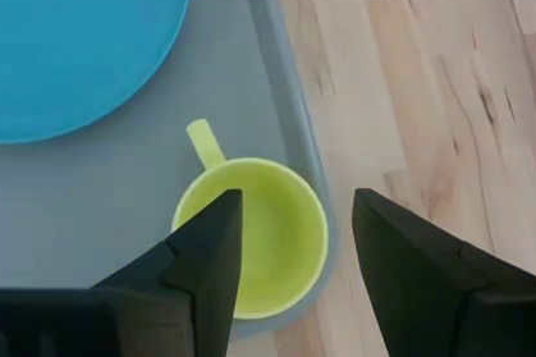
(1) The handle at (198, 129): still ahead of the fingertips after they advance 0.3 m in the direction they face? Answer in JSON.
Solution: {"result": false}
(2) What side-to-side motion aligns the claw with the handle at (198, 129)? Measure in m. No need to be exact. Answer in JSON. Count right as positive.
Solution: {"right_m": -0.05}
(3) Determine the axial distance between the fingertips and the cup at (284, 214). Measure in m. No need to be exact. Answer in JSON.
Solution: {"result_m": 0.16}
